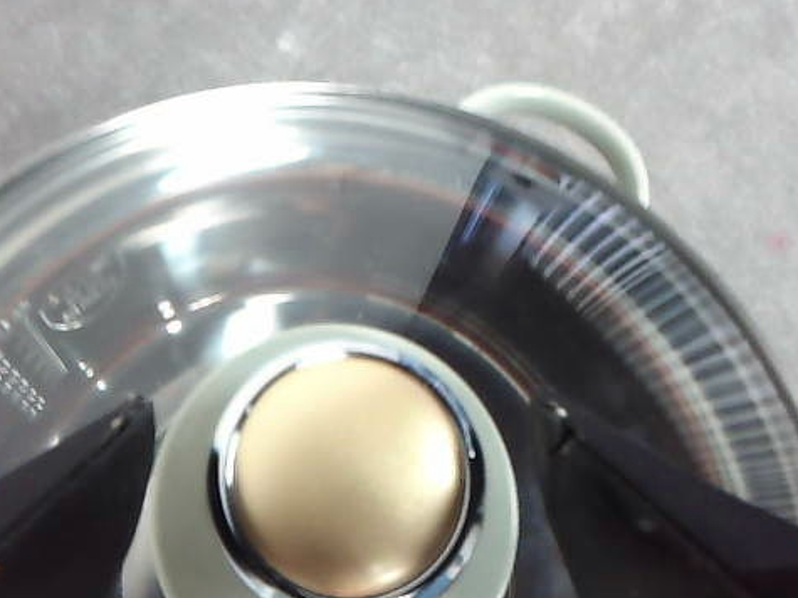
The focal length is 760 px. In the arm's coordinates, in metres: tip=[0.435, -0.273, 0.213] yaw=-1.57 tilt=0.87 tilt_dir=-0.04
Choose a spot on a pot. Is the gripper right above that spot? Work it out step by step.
Pot: at (565, 120)
Spot straight below the gripper: (341, 418)
Gap right in the image ≈ 0.079 m
Gap up in the image ≈ 0.125 m
Image right, in the arm's axes = (cos(yaw), sin(yaw)) = (cos(-1.57), sin(-1.57)) = (0.001, -1.000)
Image up, in the arm's axes = (-sin(yaw), cos(yaw)) = (1.000, 0.001)
Move = gap right · image right + gap up · image up = 0.079 · (0.001, -1.000) + 0.125 · (1.000, 0.001) = (0.125, -0.079) m
Target = tip + move = (0.435, -0.273) + (0.125, -0.079) = (0.560, -0.352) m
Distance to move = √(0.125² + (-0.079)²) = 0.148 m
Lined up (within 0.02 m)? 0.148 ≥ 0.02, so no
